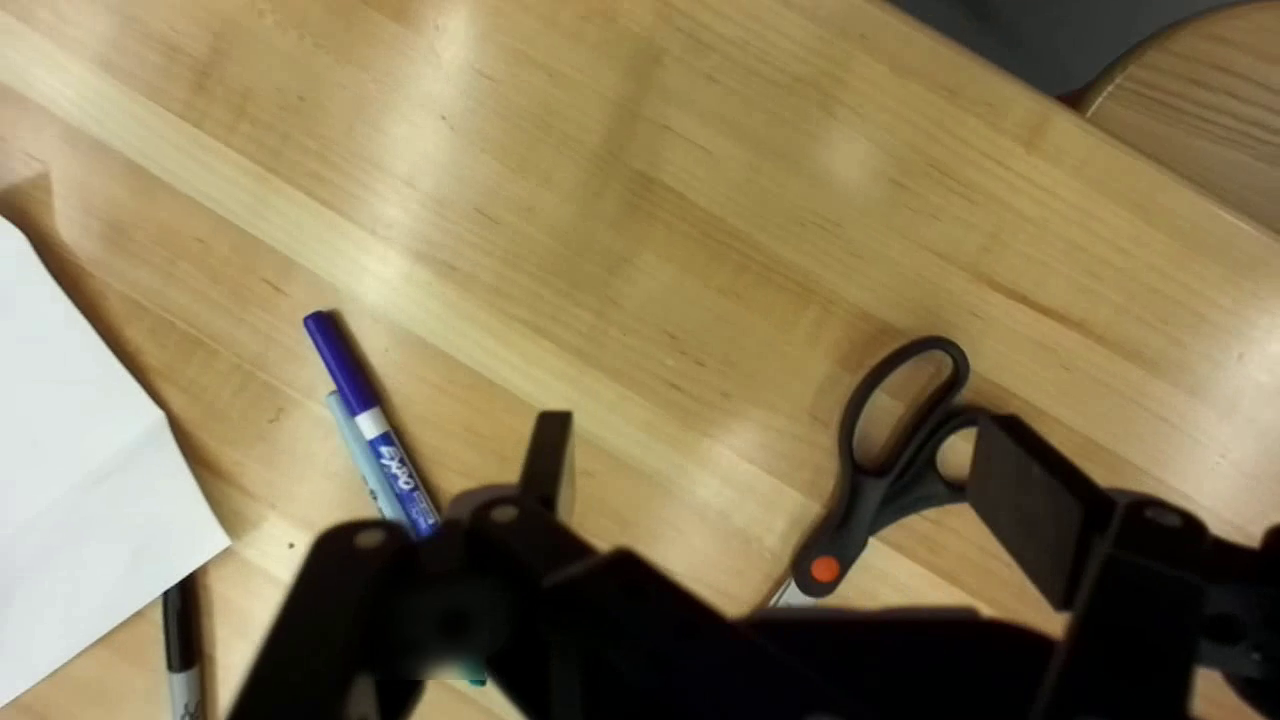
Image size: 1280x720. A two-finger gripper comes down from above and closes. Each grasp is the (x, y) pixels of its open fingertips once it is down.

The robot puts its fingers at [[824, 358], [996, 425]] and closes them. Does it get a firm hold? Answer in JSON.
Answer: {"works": true}

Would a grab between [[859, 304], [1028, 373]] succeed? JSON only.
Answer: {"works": false, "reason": "slips"}

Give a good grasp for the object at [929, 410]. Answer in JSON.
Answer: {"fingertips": [[806, 455], [974, 508]]}

